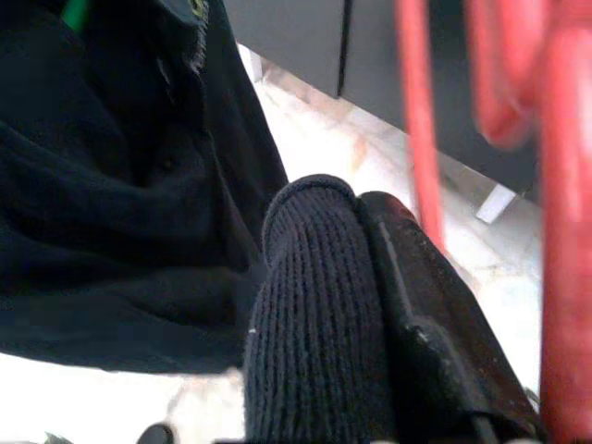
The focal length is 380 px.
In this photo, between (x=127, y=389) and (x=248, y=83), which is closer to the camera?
(x=248, y=83)

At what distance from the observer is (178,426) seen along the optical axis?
2.181 ft

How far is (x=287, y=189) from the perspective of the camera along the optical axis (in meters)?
0.08

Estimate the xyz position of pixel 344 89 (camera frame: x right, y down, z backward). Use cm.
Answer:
(9.3, -24.3, -72.2)

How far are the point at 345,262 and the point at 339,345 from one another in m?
0.01

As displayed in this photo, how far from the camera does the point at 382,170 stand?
887 millimetres

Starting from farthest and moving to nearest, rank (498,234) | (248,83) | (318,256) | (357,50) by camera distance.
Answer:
(498,234) → (357,50) → (248,83) → (318,256)

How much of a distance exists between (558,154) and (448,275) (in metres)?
0.05

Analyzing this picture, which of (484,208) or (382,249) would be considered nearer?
(382,249)

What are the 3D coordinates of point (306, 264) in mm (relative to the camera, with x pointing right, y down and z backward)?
(2, 8, -61)

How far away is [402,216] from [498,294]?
783mm

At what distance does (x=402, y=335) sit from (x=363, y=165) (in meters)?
0.86

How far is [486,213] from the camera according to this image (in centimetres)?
81.5

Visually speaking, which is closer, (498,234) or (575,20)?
(575,20)

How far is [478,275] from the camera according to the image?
76.4 cm

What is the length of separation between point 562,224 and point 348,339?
5.9 centimetres

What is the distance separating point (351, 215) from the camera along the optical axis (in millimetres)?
74

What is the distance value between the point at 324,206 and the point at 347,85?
0.69 metres

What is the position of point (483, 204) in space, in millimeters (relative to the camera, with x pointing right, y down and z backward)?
(409, -24, -819)

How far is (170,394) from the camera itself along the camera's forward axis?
0.69 metres

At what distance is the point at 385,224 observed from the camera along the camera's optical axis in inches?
2.87

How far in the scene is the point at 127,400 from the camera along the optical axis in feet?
2.28

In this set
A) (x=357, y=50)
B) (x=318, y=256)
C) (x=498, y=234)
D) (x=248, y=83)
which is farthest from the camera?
(x=498, y=234)
